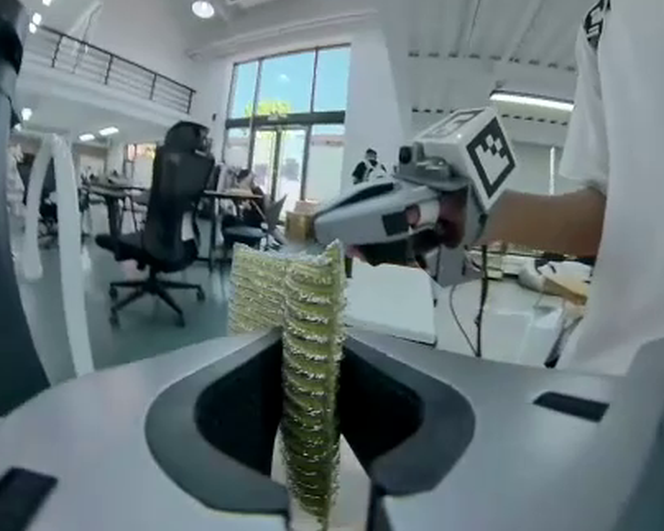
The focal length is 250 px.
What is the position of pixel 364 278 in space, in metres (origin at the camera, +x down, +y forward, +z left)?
(0.057, 1.060, -0.135)

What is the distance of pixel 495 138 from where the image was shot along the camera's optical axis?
183 mm

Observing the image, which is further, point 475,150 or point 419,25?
point 419,25

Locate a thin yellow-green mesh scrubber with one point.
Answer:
(311, 360)

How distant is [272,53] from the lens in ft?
14.071

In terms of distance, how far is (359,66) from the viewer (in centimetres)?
370.4

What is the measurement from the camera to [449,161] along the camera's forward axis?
0.198 meters

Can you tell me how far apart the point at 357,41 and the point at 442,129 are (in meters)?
5.294

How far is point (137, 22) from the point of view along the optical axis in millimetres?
2474

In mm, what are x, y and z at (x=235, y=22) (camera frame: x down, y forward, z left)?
(-5443, 3633, 2146)

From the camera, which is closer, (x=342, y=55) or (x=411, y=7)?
(x=411, y=7)

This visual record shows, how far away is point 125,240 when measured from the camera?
1.054 meters

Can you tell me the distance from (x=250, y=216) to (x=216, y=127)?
4.197 metres

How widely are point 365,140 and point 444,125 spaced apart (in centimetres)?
445.1

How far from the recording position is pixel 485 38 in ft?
5.131

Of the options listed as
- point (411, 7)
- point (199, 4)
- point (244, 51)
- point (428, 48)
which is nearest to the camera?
point (411, 7)

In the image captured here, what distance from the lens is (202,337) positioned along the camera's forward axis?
4.101ft

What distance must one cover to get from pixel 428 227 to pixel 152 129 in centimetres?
651.0
